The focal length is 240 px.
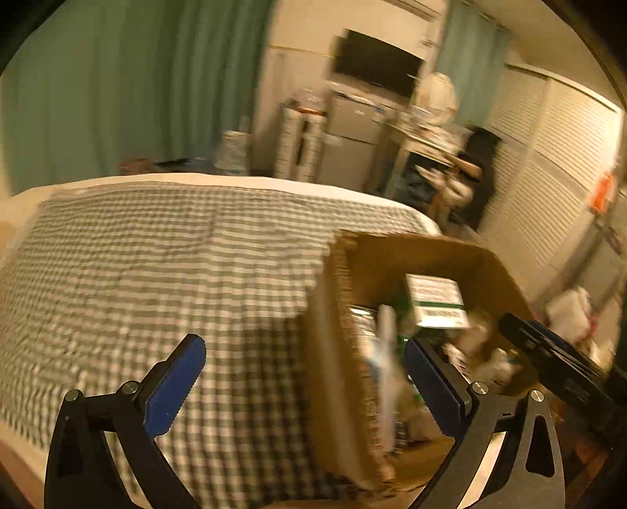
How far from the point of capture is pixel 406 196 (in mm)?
1587

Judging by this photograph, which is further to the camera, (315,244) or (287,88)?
(287,88)

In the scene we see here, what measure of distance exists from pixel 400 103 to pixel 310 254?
2.024 meters

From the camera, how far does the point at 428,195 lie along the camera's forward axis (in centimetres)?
140.8

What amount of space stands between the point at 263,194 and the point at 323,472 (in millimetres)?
508

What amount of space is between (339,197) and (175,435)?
1.811ft

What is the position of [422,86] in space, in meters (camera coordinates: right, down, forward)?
(1.008, -1.548, 1.437)

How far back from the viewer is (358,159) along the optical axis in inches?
66.41

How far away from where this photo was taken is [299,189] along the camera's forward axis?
21.62 inches

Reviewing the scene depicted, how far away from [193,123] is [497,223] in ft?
9.464

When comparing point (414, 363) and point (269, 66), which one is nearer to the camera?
point (414, 363)

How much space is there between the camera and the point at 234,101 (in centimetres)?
158.9

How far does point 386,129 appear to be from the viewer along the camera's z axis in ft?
5.759

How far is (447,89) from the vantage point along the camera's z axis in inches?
55.69

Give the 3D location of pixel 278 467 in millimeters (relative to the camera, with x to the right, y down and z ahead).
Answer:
(-27, 204, 184)

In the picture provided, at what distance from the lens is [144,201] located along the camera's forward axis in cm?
42.1

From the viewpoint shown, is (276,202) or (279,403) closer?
(279,403)
